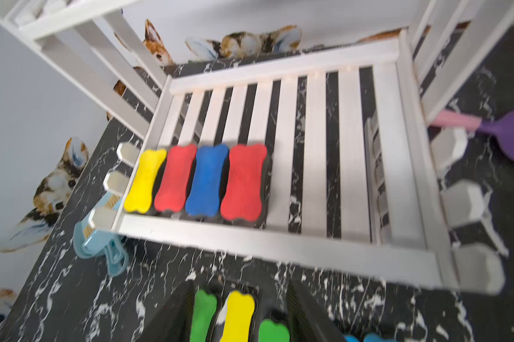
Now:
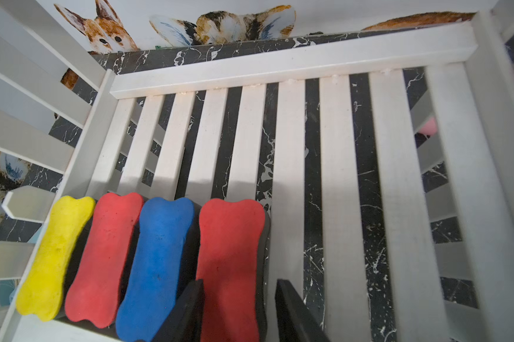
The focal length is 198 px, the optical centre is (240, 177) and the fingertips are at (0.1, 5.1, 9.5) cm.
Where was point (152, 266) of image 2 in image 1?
[204, 178]
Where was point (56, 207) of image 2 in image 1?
[142, 156]
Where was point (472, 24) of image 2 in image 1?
[398, 40]
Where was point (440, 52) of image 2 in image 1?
[379, 56]
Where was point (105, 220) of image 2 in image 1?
[175, 159]
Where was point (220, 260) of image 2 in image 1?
[241, 173]
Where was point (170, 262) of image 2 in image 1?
[214, 175]
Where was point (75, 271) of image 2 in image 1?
[158, 186]
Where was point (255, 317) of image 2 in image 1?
[260, 199]
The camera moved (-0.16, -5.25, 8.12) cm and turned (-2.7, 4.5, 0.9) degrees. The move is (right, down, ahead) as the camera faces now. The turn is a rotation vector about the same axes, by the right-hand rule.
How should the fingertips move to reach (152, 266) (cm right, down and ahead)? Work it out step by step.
Same point in image 1: (204, 178)
Lens distortion: small
Without the rotation = (204, 178) rotated by (2.7, -4.5, -0.9) degrees = (188, 169)
Disparity in y = 169 - 266 = -97 px
Pixels from centre = 169 - 177 = -8 px
Depth = (focal length * move down - pixels from centre * move ahead) / disparity = (198 * (-5.25) - (-8) * 8.12) / (-97) = (-1039.5 - (-64.96)) / (-97) = -974.54 / (-97) = 10.0 cm
Right of the camera ≈ -4.5 cm
Down from the camera ≈ 4.2 cm
From the fingertips = (right, down, depth) - fingertips = (-4.5, 4.2, 10.0) - (0.1, 5.1, 9.5) = (-4.6, -0.9, 0.5) cm
Between the fingers? maybe
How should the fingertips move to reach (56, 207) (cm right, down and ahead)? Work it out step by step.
Same point in image 1: (142, 156)
Lens distortion: small
Without the rotation = (142, 156) rotated by (2.7, -4.5, -0.9) degrees = (121, 147)
Disparity in x = 121 - 56 = 65 px
Pixels from centre = 121 - 240 = -119 px
Depth = (focal length * move right - pixels from centre * move ahead) / disparity = (198 * (-0.16) - (-119) * 8.12) / 65 = (-31.68 - (-966.28)) / 65 = 934.6 / 65 = 14.4 cm
Right of the camera ≈ -13.4 cm
Down from the camera ≈ 2.0 cm
From the fingertips = (right, down, depth) - fingertips = (-13.4, 2.0, 14.4) - (0.1, 5.1, 9.5) = (-13.5, -3.1, 4.9) cm
Between the fingers? no
